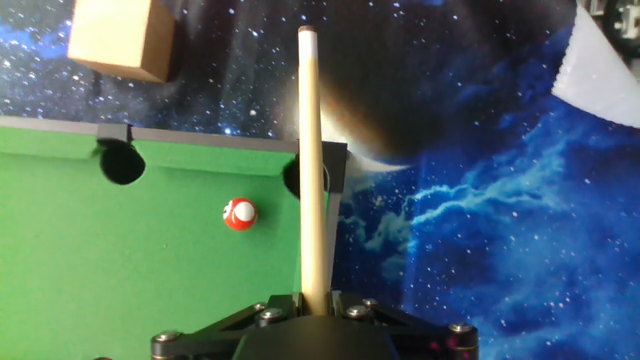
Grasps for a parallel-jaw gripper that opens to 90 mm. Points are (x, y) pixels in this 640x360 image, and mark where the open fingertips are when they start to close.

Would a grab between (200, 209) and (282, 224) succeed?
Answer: Yes

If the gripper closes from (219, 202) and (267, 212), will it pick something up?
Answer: Yes

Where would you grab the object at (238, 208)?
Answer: [[234, 185], [250, 241]]

